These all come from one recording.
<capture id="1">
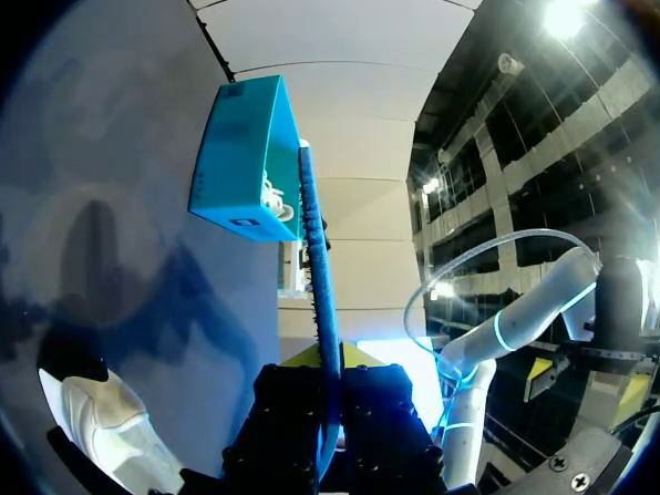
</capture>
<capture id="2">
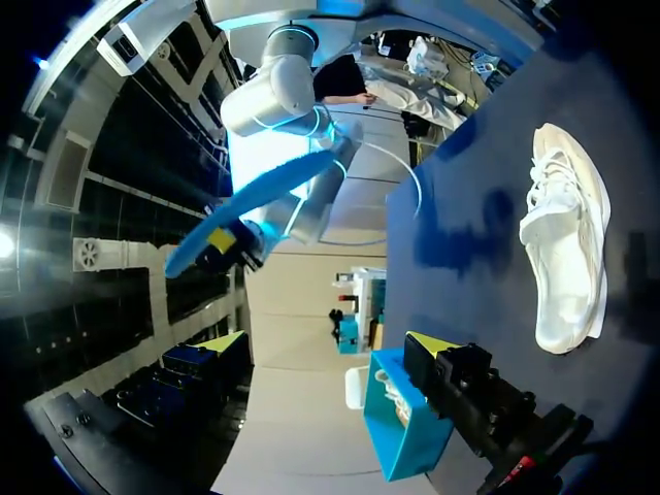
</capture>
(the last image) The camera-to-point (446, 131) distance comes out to 1.51 m.
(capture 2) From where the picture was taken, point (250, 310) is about 2.44 m away.
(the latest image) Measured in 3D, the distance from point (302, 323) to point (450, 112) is 2.60 m.
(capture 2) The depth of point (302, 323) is 2.52 m.
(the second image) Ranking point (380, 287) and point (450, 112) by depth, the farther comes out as point (380, 287).
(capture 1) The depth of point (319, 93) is 1.80 m.
